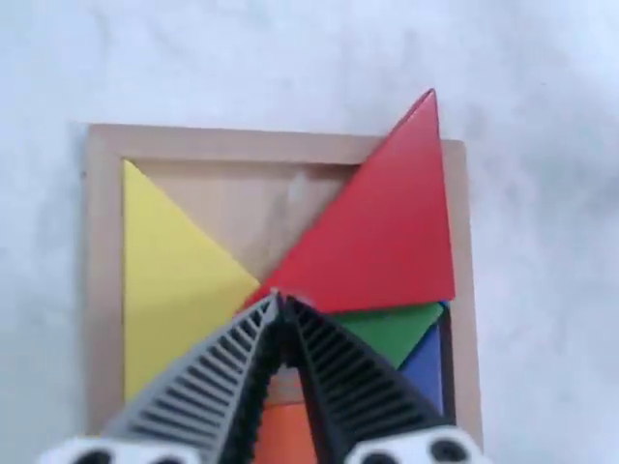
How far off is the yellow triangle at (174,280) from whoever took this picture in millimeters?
131 millimeters.
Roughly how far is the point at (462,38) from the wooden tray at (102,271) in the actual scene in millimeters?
150 millimeters.
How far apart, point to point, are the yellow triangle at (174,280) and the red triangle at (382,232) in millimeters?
66 millimeters.
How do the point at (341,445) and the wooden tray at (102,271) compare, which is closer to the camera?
The point at (341,445).
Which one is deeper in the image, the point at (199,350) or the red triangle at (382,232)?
The red triangle at (382,232).
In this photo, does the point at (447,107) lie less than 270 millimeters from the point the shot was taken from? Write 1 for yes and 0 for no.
1
